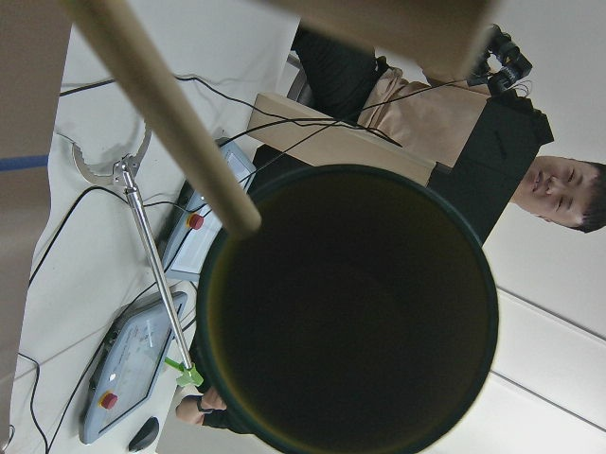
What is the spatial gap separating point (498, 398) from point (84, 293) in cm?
222.9

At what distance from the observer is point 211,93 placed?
0.77 m

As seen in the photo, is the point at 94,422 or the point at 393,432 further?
the point at 94,422

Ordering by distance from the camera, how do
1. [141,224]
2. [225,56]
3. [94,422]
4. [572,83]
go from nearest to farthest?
[141,224] → [225,56] → [94,422] → [572,83]

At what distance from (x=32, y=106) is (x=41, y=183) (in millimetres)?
69

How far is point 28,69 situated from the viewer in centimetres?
32.1

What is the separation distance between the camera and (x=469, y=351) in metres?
0.14

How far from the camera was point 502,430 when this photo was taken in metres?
2.31

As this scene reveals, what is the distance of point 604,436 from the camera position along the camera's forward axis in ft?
7.11

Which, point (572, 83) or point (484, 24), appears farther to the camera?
point (572, 83)

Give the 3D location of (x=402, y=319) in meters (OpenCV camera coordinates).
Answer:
(0.041, 0.037, 0.181)

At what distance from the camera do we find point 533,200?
1.30 m

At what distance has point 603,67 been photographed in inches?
70.20

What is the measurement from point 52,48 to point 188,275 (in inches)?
26.28

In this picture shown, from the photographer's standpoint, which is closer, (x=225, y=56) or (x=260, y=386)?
(x=260, y=386)

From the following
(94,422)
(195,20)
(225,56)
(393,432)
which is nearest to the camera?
(393,432)

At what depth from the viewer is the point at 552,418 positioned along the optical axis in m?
2.22

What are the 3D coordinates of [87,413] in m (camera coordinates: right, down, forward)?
(-0.410, 0.350, 0.832)

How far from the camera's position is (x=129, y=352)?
865mm

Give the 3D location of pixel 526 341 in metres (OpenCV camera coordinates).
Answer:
(1.107, 0.559, 2.180)

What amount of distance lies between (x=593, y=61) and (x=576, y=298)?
1.06 meters

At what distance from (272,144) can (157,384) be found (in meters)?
0.71

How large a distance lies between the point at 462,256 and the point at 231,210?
0.09 m
